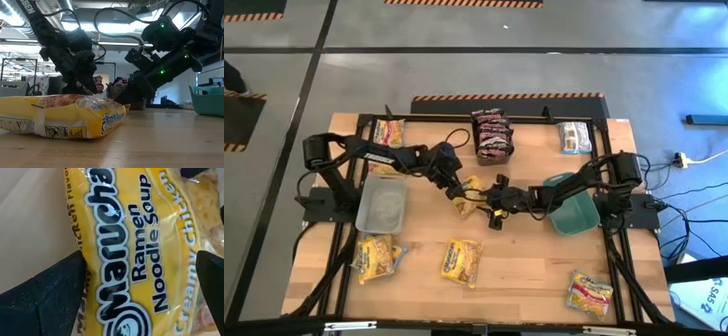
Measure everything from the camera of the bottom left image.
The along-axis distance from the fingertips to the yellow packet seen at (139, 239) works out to 0.2 inches.
